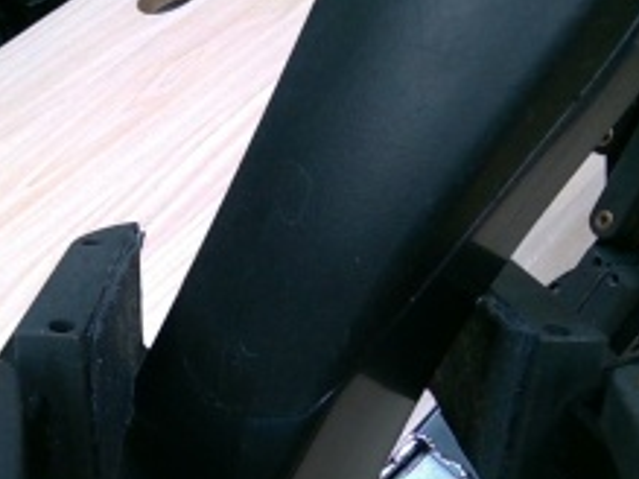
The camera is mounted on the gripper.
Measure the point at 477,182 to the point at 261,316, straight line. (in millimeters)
approximately 30 millimeters
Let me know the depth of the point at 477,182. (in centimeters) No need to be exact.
approximately 7 centimeters
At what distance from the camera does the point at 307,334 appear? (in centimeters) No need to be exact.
approximately 8 centimeters
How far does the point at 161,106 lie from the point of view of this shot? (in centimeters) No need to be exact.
approximately 37 centimeters
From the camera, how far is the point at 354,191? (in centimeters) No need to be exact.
approximately 7 centimeters
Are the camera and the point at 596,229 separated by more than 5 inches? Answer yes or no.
yes
